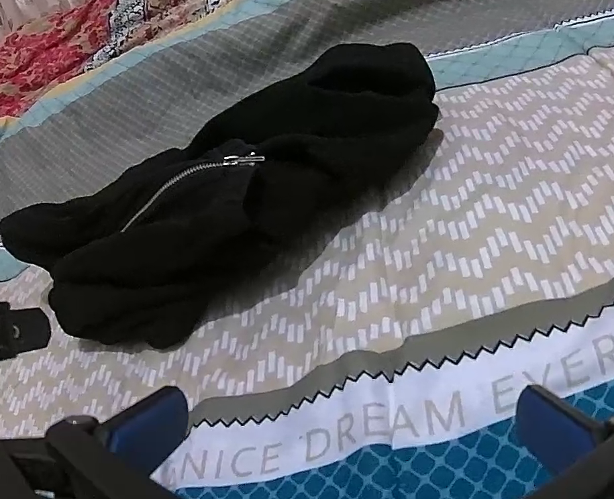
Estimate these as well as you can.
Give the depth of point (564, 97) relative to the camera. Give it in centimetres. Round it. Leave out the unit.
38
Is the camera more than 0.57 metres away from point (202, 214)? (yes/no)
no
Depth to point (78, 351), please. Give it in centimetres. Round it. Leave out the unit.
42
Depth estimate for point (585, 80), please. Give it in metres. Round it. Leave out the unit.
0.39
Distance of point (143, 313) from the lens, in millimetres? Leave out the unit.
359
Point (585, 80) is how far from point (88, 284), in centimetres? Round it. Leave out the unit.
46
